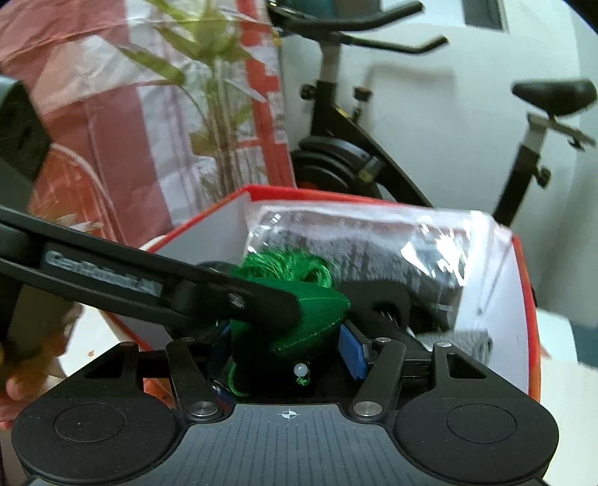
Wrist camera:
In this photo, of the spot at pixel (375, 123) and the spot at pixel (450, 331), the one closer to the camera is the spot at pixel (450, 331).
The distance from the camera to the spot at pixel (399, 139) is 34.0 inches.
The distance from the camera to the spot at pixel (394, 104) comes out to 31.8 inches.
